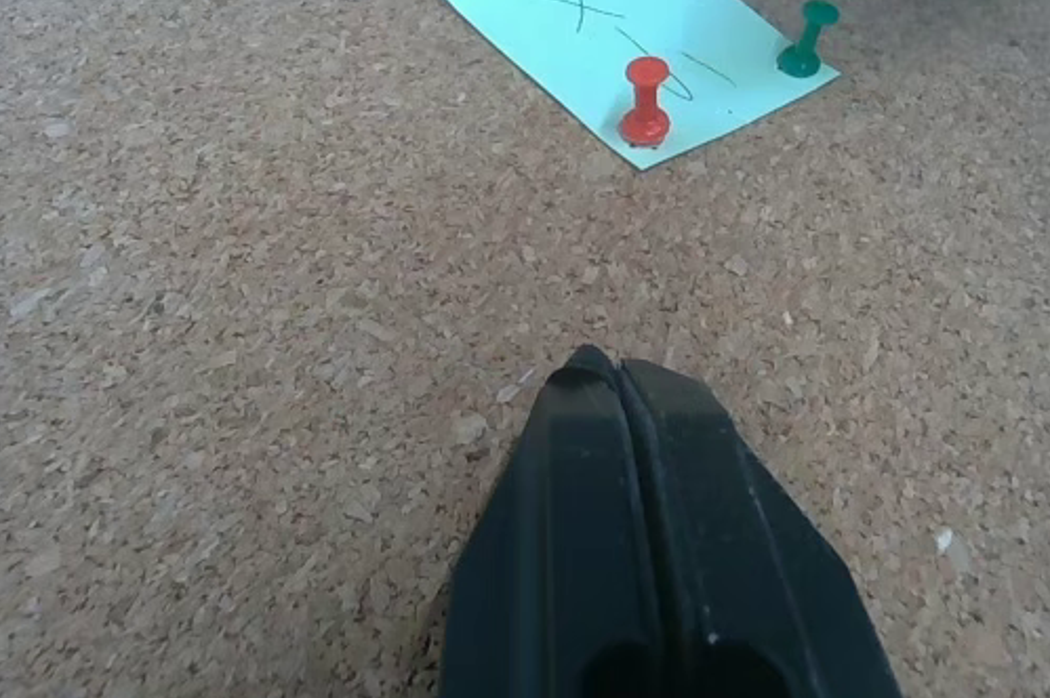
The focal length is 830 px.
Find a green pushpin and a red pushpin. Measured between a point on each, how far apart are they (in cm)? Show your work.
Green pushpin: pixel (809, 40), depth ≈ 15.2 cm
Red pushpin: pixel (647, 97), depth ≈ 13.3 cm
Difference in the image plane ≈ 3.6 cm
Depth difference = 15.2 - 13.3 = 1.9 cm
Straight-line distance = √(difference in the image plane² + depth difference²) = √(3.6² + 1.9²) = 4.1 cm
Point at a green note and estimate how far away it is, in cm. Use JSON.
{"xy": [611, 3], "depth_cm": 16.6}
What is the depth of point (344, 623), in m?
0.087
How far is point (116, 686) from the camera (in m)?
0.082
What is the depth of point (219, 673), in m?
0.083
